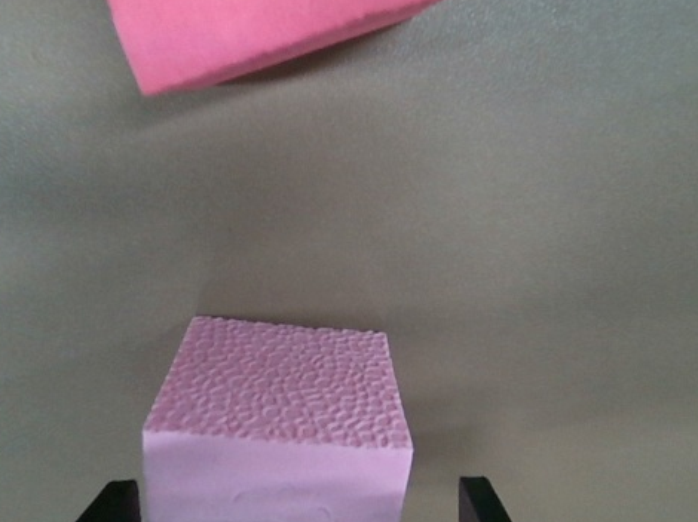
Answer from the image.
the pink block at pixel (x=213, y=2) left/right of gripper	left
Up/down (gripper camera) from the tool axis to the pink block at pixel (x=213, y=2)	up
